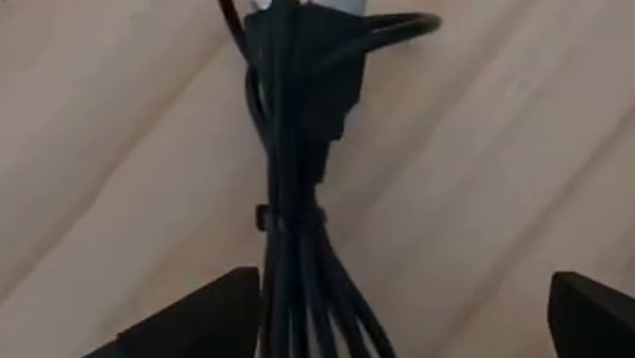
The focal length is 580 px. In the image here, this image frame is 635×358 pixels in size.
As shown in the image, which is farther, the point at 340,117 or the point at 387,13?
the point at 387,13

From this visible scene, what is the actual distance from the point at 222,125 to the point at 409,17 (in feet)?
0.171

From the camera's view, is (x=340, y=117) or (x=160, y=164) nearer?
(x=340, y=117)

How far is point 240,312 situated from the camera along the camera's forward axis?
0.092m

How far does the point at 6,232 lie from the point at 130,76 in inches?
1.86

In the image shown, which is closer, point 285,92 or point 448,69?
point 285,92

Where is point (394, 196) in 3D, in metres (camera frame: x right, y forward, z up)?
(0.019, 0.138, -0.004)

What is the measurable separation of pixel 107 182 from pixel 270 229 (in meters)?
0.046

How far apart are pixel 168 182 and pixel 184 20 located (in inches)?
1.61

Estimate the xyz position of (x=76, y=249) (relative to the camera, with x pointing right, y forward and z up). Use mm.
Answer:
(-56, 141, -17)

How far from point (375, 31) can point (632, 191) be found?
0.073 m

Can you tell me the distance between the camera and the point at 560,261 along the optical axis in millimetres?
133

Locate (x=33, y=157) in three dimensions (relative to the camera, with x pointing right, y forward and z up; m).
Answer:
(-0.068, 0.145, 0.005)

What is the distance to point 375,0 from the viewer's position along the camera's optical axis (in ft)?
0.481

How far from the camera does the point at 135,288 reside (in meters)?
0.138

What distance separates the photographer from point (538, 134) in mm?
139

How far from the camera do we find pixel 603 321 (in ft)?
0.275

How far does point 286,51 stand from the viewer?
11.6 centimetres

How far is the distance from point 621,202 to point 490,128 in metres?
0.036

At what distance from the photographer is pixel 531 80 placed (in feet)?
0.462

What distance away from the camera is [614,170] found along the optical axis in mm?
136
